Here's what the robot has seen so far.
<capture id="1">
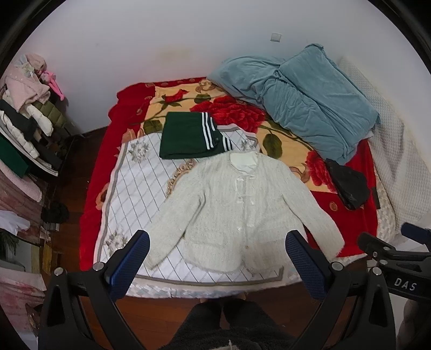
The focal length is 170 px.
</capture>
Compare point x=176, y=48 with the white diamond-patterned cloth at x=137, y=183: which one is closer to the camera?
the white diamond-patterned cloth at x=137, y=183
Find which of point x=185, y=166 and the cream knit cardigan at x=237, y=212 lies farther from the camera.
point x=185, y=166
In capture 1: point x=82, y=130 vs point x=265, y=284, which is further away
point x=82, y=130
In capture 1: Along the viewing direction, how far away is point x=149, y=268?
approx. 22.1 inches
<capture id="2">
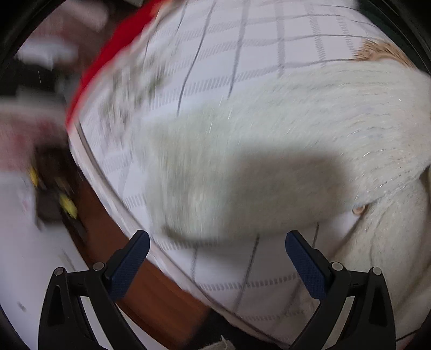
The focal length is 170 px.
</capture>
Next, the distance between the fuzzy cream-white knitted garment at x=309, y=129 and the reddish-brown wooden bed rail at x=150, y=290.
approx. 46.3 inches
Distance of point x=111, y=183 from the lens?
approx. 7.5 inches
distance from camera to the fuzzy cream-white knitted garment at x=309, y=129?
approx. 4.8 inches
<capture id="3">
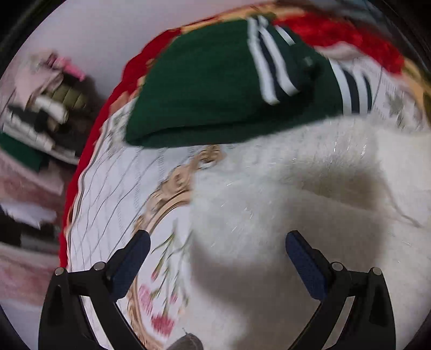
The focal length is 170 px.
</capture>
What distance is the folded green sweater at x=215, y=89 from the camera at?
approx. 7.1 inches
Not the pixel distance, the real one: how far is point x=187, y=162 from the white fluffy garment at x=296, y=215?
approx. 6.3 inches
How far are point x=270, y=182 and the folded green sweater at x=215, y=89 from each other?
approx. 5.0 inches
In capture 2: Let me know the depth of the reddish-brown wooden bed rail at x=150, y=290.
approx. 33.2 inches
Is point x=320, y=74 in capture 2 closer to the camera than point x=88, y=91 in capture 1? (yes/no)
yes
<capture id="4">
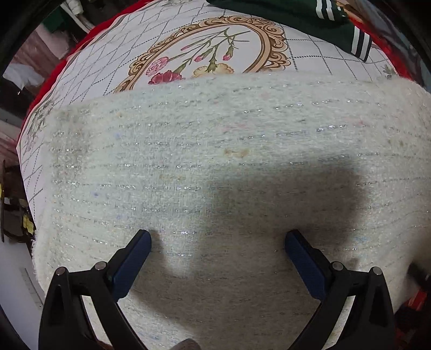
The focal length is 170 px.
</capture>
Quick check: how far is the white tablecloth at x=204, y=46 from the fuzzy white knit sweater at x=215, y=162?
approx. 7.1 inches
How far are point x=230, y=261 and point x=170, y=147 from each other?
approx. 4.0 inches
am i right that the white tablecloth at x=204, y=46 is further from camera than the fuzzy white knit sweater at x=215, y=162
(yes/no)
yes
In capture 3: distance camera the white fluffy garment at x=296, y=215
approx. 5.5 inches
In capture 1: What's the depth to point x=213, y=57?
approx. 40.4 inches
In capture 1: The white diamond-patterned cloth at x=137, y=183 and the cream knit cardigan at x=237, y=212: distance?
approx. 19.8 inches
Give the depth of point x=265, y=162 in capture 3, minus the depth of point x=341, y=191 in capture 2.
2.0 inches
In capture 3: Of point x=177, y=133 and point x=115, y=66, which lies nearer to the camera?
point x=177, y=133
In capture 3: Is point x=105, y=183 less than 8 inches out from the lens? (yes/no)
no
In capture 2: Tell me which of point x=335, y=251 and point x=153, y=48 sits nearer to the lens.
point x=335, y=251
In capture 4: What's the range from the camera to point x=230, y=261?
approx. 4.3 inches
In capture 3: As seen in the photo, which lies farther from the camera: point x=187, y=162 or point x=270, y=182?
point x=187, y=162
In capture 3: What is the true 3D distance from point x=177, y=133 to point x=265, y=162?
approx. 5.0 inches
